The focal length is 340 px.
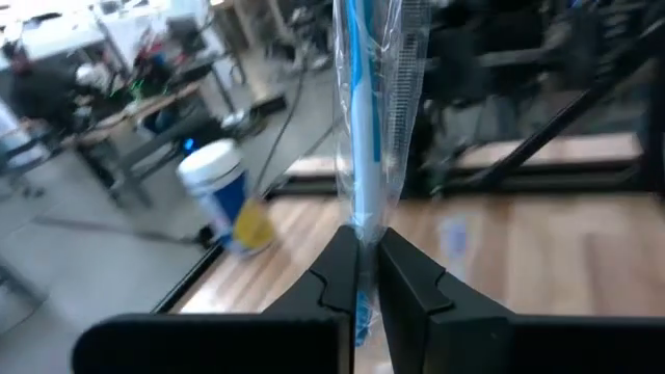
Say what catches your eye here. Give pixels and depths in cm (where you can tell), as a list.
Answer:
- handle [363,231]: 9.9 cm
- wrapped blue-handled toothbrush [370,114]

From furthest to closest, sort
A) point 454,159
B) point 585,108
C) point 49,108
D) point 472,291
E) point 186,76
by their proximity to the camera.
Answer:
point 186,76 > point 49,108 > point 454,159 > point 585,108 > point 472,291

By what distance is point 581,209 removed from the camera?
50.5 cm

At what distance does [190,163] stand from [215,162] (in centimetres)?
4.9

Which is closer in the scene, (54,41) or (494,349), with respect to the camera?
(494,349)

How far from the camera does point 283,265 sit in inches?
24.46

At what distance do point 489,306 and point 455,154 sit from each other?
686 millimetres

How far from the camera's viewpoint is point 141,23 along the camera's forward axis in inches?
144.68

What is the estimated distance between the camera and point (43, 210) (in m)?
4.245

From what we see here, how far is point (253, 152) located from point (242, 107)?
3.973 feet

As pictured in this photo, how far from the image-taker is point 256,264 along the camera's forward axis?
25.49 inches

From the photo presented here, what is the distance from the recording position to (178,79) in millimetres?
3869

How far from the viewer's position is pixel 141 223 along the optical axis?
121.26 inches

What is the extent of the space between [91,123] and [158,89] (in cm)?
76.2

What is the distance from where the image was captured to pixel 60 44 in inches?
132.93

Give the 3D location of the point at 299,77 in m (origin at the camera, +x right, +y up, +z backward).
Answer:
(-0.556, 1.785, -5.352)

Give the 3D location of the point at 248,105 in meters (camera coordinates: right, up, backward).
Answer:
(-1.197, 1.173, -4.689)

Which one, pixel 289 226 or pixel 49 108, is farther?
pixel 49 108
